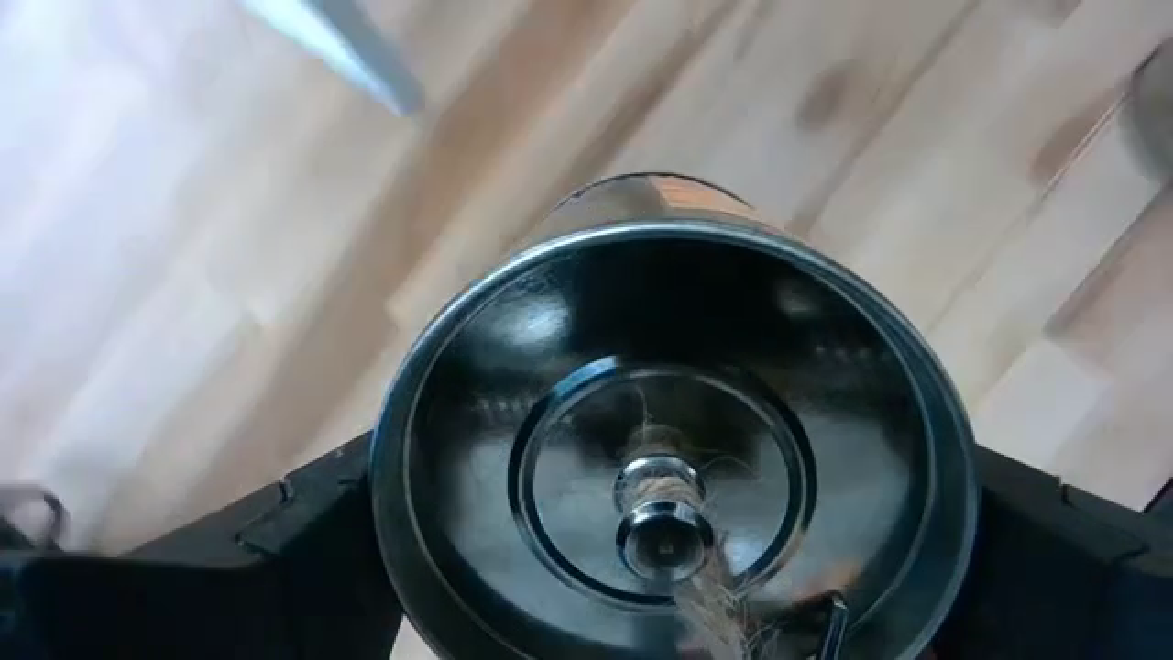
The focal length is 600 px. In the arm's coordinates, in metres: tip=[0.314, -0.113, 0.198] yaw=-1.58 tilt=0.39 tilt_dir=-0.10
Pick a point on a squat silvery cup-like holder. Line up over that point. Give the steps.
Squat silvery cup-like holder: pixel (669, 440)
Where the gripper would land: (645, 438)
Offset right in the image ≈ -0.002 m
Offset up in the image ≈ 0.005 m
Image right, in the arm's axes = (cos(yaw), sin(yaw)) = (cos(-1.58), sin(-1.58)) = (-0.009, -1.000)
Image up, in the arm's axes = (-sin(yaw), cos(yaw)) = (1.000, -0.009)
Move = offset right × image right + offset up × image up = -0.002 × (-0.009, -1.000) + 0.005 × (1.000, -0.009) = (0.005, 0.002) m
New position = tip + move = (0.314, -0.113) + (0.005, 0.002) = (0.319, -0.111) m
Distance to move = √(0.005² + 0.002²) = 0.005 m
Lined up before moving (within 0.02 m)? 0.005 < 0.02, so yes
